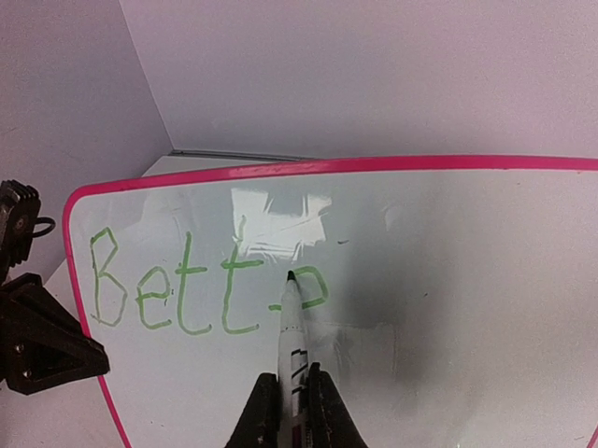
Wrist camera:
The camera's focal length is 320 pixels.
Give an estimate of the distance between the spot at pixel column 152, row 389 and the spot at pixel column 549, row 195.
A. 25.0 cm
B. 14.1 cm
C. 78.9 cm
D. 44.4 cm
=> A.
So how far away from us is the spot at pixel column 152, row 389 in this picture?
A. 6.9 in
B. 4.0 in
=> A.
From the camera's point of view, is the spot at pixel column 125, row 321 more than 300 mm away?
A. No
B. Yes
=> A.
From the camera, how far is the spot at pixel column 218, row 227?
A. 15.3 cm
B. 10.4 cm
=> A.
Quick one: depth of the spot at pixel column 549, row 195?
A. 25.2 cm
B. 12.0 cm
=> B.
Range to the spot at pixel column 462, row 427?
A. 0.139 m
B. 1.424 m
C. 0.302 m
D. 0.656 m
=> A.
